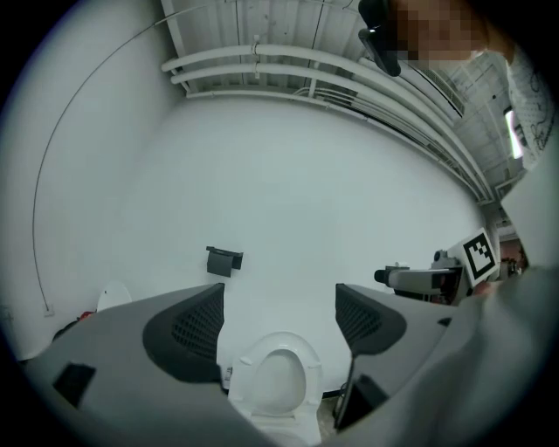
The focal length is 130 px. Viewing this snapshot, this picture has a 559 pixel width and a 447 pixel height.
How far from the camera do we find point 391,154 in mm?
1033

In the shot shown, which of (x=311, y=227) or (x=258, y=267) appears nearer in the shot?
(x=258, y=267)

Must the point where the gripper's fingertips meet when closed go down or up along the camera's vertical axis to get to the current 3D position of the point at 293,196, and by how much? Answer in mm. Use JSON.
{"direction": "up", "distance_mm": 213}

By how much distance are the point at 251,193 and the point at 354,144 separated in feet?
3.270

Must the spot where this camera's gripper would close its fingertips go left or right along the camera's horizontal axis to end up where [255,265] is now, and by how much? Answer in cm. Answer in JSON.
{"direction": "left", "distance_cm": 14.7}

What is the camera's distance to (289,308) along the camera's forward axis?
66.8cm

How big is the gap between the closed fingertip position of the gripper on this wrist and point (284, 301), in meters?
0.690

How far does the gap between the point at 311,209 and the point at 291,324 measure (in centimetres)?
69.8

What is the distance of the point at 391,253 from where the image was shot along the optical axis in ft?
2.608

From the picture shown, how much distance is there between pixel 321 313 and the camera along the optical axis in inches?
26.50

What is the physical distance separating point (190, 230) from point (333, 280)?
0.914m

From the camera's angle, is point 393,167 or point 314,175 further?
point 393,167

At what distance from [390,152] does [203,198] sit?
1.752 m

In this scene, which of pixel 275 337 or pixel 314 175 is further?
pixel 314 175

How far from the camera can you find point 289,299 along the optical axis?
0.681 m

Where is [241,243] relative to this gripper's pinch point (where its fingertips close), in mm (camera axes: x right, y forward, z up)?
(-230, 616, -66)

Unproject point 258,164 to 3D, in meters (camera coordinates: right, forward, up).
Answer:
(-0.147, 0.847, 0.392)

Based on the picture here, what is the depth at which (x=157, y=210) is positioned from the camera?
0.715 m

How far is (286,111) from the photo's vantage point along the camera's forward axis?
1.005 metres

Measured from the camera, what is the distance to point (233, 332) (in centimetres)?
60.7

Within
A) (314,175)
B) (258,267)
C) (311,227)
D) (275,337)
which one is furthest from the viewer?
(314,175)

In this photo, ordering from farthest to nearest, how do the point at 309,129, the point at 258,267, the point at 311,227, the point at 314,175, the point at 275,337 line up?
1. the point at 309,129
2. the point at 314,175
3. the point at 311,227
4. the point at 258,267
5. the point at 275,337

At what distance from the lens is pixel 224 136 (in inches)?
34.75

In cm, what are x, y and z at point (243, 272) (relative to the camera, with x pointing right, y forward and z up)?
(-20.7, 69.2, -28.2)

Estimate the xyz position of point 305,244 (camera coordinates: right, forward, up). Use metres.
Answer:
(0.144, 0.757, -0.128)

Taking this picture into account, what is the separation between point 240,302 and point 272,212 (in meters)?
0.550

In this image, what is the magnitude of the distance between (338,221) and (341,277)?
1.152 feet
